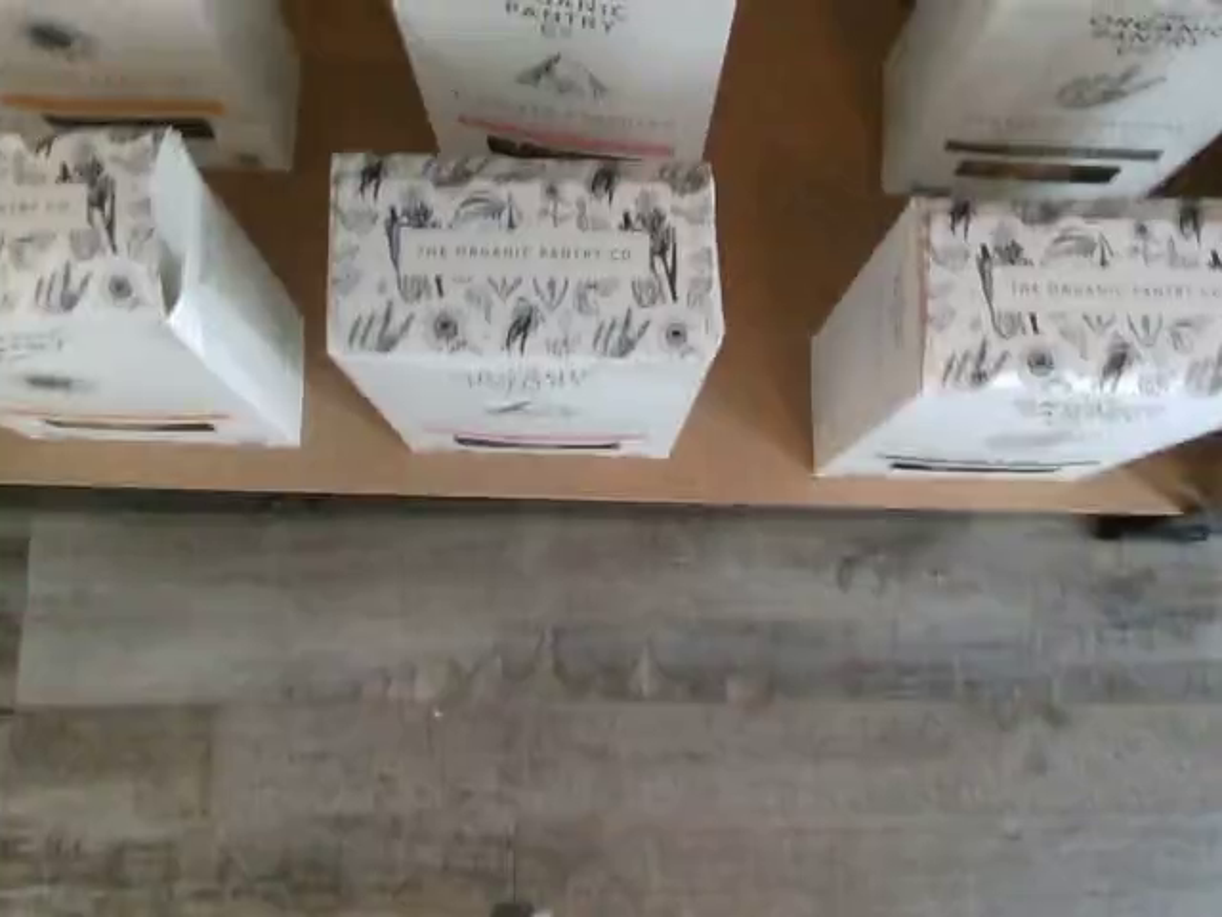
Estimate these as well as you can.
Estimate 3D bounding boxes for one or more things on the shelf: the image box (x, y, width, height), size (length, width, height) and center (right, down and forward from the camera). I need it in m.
- white patterned box: [328, 155, 396, 303], [0.119, 0.069, 0.187], [-0.027, -0.044, 0.445] m

